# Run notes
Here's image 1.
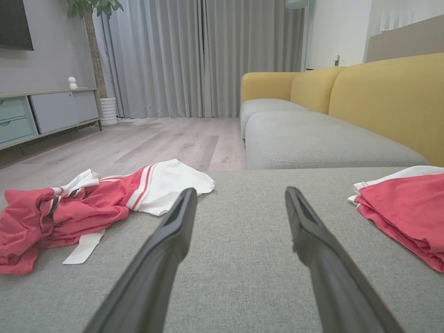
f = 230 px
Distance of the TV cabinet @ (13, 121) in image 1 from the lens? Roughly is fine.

6 feet.

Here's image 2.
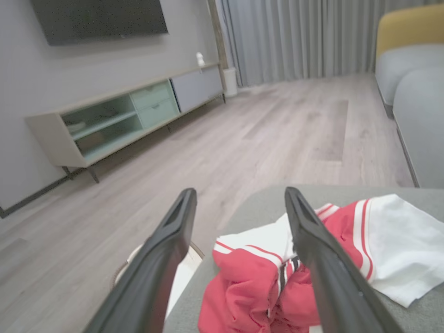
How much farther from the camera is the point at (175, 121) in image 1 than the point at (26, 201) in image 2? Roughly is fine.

6 feet.

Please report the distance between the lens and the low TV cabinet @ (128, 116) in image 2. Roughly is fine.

6 feet.

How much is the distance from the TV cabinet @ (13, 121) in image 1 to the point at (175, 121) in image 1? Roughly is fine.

6 feet.

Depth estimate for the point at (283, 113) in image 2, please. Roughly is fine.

7 feet.

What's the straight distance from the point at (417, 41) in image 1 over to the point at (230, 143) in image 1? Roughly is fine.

5 feet.

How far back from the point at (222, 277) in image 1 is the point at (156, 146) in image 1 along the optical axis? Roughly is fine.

6 feet.

